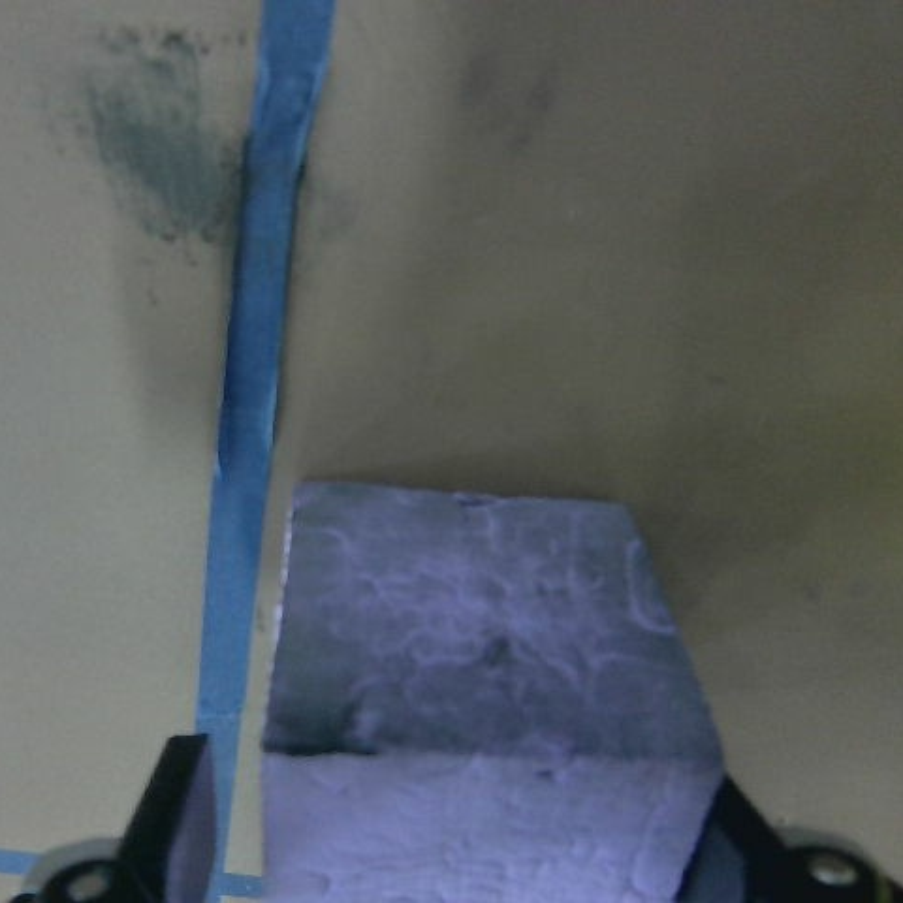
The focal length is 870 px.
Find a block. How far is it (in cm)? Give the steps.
Location: (491, 732)
Edge pixels: (271, 693), (700, 693)
Size in the image = 700 - 271 = 429 px
True size ≈ 6.0 cm
Distance from the camera = focal length × true size / size in the image = 870 × 6.0 / 429 = 12.2 cm
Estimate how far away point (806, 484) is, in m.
0.160
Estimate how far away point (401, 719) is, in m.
0.113
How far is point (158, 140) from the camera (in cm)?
12.9
